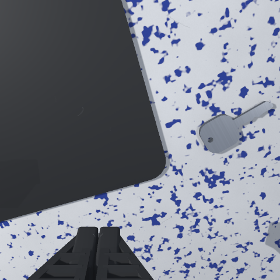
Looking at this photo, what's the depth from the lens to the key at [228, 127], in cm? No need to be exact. 19 centimeters.
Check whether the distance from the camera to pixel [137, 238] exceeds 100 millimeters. Yes.
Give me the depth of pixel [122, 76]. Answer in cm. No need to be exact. 17 centimeters.
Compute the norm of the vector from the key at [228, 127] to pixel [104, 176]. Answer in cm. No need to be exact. 10 centimeters.
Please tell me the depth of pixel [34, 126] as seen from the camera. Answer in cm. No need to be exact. 18 centimeters.
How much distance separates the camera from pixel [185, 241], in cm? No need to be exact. 22 centimeters.
